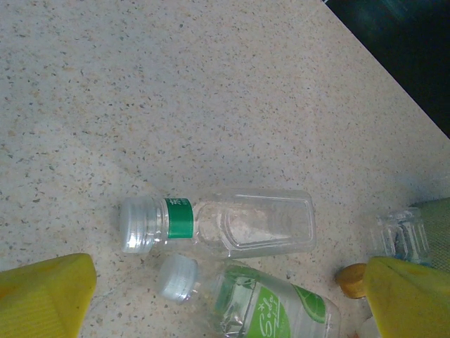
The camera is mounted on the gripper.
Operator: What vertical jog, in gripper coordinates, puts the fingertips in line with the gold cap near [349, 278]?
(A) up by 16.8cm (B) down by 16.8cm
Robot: B
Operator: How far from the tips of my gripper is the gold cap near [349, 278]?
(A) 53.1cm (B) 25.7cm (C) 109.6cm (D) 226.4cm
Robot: B
